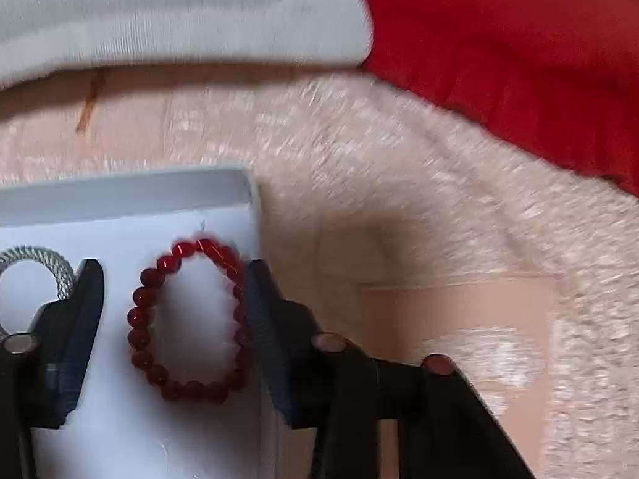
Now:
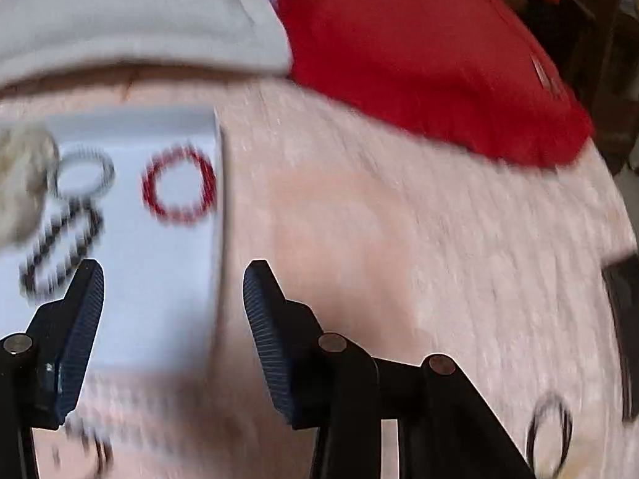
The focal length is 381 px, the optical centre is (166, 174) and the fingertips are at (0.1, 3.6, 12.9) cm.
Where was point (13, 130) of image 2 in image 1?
out of view
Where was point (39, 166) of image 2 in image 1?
out of view
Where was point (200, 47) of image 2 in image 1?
[198, 26]
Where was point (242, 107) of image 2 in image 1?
[289, 128]
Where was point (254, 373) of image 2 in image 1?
out of view
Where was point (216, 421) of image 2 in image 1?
out of view
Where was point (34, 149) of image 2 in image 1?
out of view
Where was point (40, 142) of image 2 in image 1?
out of view
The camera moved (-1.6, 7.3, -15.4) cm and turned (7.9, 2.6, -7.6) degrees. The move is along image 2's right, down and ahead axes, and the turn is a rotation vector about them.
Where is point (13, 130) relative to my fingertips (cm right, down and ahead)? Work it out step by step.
Match in image 1: out of view, so can't triangulate
Depth ≈ 32.6 cm
Right of the camera ≈ -13.9 cm
Down from the camera ≈ -4.0 cm
Offset = (right, down, depth) − fingertips = (-13.9, -4.0, 32.6) − (0.1, 3.6, 12.9) = (-14.0, -7.6, 19.7) cm
Would the fingertips close on that exact spot? no
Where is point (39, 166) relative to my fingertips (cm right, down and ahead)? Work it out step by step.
Match in image 1: out of view, so can't triangulate
Depth ≈ 30.9 cm
Right of the camera ≈ -10.8 cm
Down from the camera ≈ -0.6 cm
Offset = (right, down, depth) − fingertips = (-10.8, -0.6, 30.9) − (0.1, 3.6, 12.9) = (-10.9, -4.2, 18.0) cm
Would the fingertips close on that exact spot? no
